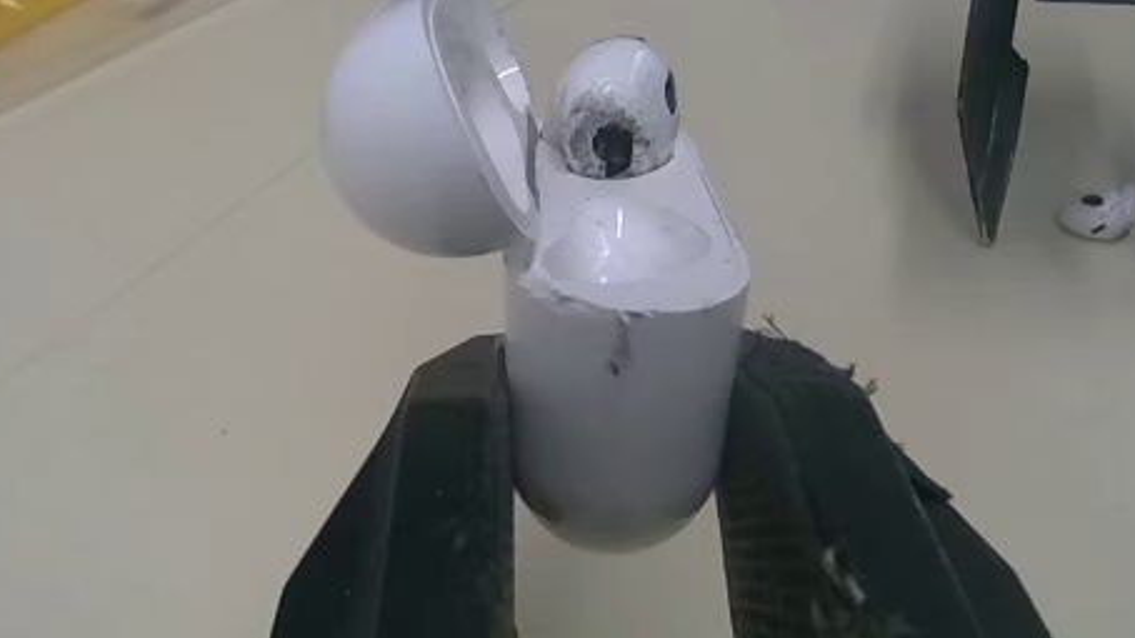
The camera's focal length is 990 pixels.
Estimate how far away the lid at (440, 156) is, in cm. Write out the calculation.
Real span: about 2.0 cm
Opposite edges: (380, 14), (481, 254)
Span in pixels = sqrt((481 - 380)^2 + (254 - 14)^2) = 260 px
Depth = focal length * real span / span in pixels = 990 * 2.0 / 260 = 7.6 cm
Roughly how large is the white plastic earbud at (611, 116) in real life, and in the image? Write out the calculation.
Real span: about 1.2 cm
Opposite edges: (611, 41), (611, 176)
Span in pixels = 176 - 41 = 135 px
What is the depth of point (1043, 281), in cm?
26.4
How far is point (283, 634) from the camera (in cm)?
6.3
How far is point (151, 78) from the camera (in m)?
0.438
